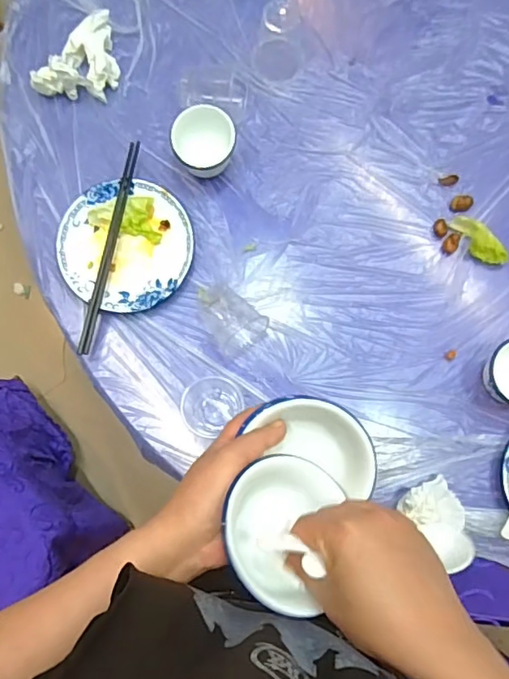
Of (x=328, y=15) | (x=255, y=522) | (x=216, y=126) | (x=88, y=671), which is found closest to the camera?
(x=88, y=671)

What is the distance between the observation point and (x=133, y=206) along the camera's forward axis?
2.110 feet

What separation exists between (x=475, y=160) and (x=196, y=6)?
1.281 feet

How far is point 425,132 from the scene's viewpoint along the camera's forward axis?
2.240ft

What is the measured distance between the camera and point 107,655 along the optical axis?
221 millimetres

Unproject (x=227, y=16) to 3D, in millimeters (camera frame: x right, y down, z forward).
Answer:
(-35, -392, 704)

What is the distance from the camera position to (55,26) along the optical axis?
0.708 metres

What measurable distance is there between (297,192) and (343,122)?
0.339 ft

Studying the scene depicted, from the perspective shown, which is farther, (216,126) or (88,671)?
(216,126)

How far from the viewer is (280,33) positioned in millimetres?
699

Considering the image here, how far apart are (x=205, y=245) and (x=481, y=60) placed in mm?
405

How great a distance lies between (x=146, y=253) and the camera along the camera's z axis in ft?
2.127

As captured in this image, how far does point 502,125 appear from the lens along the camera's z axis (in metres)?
0.682

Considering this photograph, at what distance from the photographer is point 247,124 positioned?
2.234 ft

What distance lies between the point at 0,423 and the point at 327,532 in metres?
0.903

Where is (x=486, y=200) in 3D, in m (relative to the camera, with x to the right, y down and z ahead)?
(0.277, -0.161, 0.673)

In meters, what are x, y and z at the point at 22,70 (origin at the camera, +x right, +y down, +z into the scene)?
(-0.288, -0.328, 0.691)

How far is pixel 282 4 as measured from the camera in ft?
2.327

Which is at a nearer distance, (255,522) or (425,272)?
(255,522)

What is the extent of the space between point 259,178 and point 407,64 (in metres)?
0.230

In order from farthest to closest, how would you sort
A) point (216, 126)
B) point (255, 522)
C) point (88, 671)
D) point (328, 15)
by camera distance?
point (328, 15) > point (216, 126) > point (255, 522) > point (88, 671)

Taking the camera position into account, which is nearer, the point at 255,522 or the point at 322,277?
the point at 255,522

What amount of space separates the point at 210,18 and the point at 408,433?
1.837 ft
